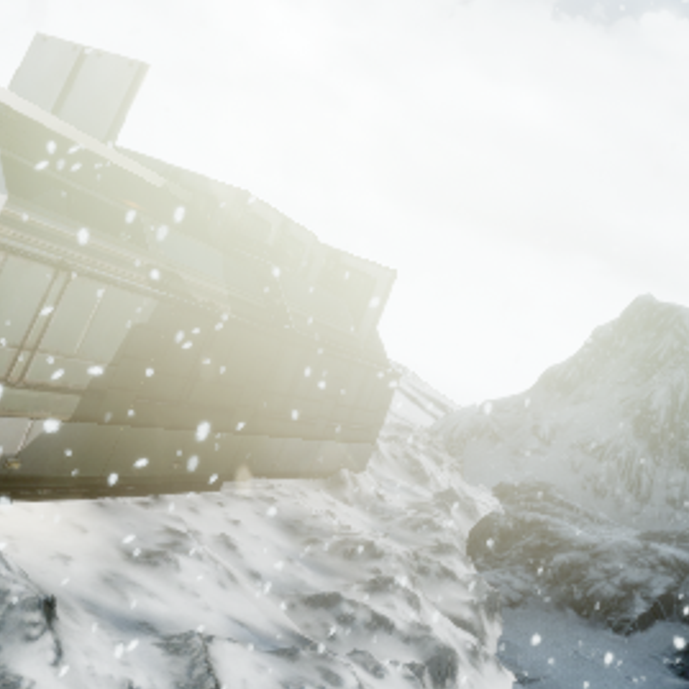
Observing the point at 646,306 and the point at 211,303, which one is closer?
the point at 211,303

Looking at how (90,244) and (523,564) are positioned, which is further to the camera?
(523,564)

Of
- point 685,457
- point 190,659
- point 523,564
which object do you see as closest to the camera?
point 190,659

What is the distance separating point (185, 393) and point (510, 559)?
1057 centimetres

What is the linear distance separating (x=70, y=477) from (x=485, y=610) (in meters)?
8.81

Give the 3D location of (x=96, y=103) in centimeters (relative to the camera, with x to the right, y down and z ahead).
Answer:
(-557, -540, 1765)

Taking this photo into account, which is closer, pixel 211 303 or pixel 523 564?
pixel 211 303

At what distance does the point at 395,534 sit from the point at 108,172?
394 inches

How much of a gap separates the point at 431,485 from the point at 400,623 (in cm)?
1410

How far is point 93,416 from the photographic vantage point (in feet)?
37.1

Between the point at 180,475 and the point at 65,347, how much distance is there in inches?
166

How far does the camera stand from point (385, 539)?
1620cm

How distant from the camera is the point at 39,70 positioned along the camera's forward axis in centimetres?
1840

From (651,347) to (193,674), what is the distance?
34.1 metres

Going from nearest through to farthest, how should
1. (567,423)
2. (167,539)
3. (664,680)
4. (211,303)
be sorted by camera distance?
(167,539), (211,303), (664,680), (567,423)

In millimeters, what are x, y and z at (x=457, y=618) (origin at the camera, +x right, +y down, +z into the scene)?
(2006, 4612, 16042)

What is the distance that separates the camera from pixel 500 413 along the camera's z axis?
132 feet

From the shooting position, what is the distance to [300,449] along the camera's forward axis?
17.8 meters

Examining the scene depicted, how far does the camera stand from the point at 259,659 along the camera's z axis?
9.57m

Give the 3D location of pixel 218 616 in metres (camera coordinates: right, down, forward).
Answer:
(-1.42, 2.92, 10.29)

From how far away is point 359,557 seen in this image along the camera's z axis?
14645 mm

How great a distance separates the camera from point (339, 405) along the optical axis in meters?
18.9

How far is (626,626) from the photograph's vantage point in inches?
717
